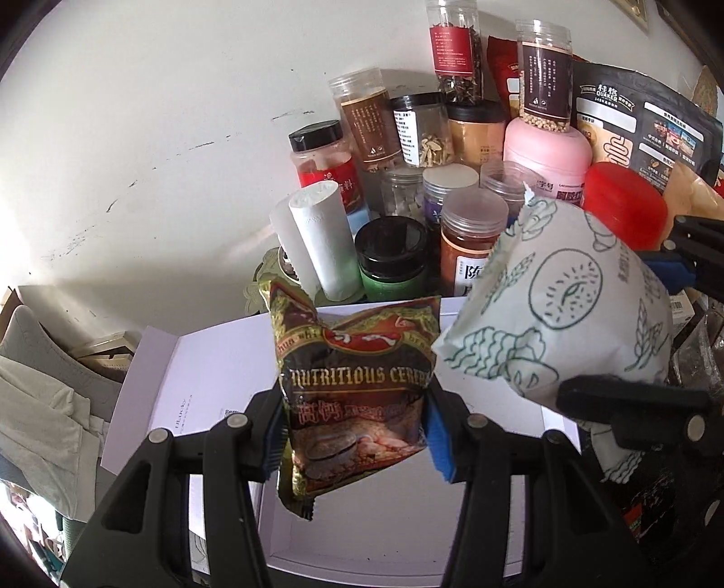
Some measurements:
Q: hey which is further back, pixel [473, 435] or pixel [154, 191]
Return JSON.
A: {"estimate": "pixel [154, 191]"}
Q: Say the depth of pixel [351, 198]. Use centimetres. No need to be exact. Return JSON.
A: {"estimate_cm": 31}
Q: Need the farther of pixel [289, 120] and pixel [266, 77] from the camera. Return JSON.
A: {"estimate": "pixel [289, 120]"}
